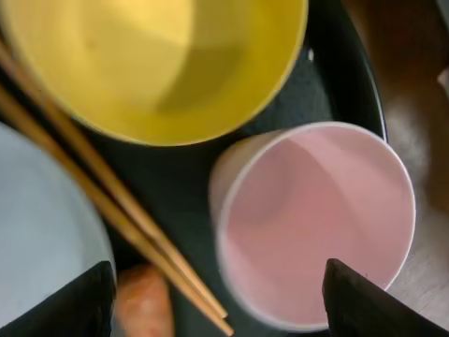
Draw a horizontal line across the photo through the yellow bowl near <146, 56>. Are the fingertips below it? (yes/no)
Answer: Yes
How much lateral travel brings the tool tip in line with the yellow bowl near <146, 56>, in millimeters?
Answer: Left: 40 mm
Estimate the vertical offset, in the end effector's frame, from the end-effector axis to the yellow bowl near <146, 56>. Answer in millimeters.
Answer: Up: 55 mm
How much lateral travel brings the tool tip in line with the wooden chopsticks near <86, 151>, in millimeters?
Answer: Left: 73 mm
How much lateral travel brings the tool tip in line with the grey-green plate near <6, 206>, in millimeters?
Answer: Left: 116 mm
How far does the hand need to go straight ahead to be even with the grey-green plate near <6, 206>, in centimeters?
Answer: 6.6 cm
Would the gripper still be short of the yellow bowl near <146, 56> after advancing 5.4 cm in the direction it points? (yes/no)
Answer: Yes
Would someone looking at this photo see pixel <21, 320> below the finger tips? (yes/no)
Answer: Yes
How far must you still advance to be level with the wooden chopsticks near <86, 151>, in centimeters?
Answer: 8.2 cm
